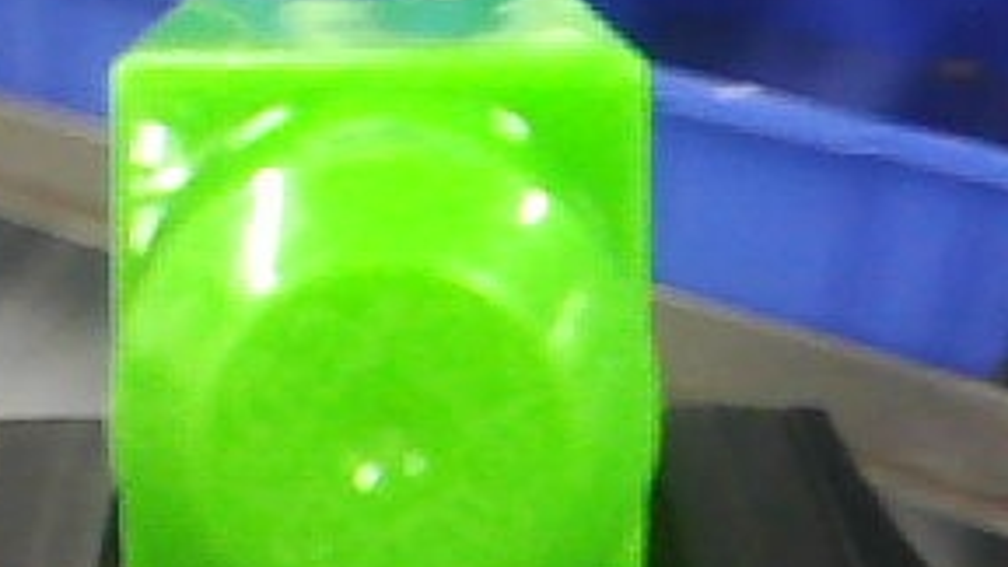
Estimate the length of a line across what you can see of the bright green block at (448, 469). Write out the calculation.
True span ≈ 3.2 cm
Edges: (113, 469), (656, 469)
Span in the image = 656 − 113 = 543 px
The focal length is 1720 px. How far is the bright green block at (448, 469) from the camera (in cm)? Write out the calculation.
Depth = focal length × true span / span in the image = 1720 × 3.2 / 543 = 10.1 cm
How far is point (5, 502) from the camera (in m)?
0.109
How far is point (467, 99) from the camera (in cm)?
10.8
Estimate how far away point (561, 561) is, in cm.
10.1
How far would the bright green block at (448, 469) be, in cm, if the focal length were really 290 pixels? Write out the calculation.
Depth = focal length × true span / span in the image = 290 × 3.2 / 543 = 1.7 cm
